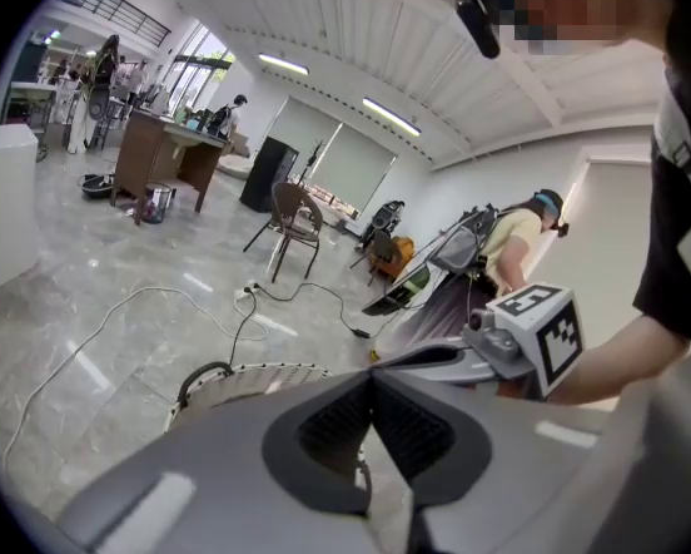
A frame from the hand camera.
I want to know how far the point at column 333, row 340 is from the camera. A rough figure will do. 4 feet
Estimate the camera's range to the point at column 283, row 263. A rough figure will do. 6 feet
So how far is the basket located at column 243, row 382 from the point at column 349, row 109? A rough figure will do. 16 feet
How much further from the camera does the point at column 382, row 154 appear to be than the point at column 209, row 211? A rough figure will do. 6 feet
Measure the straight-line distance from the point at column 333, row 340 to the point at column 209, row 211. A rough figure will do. 6 feet
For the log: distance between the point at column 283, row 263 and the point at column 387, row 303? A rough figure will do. 4 feet
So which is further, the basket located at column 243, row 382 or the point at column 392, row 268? the point at column 392, row 268
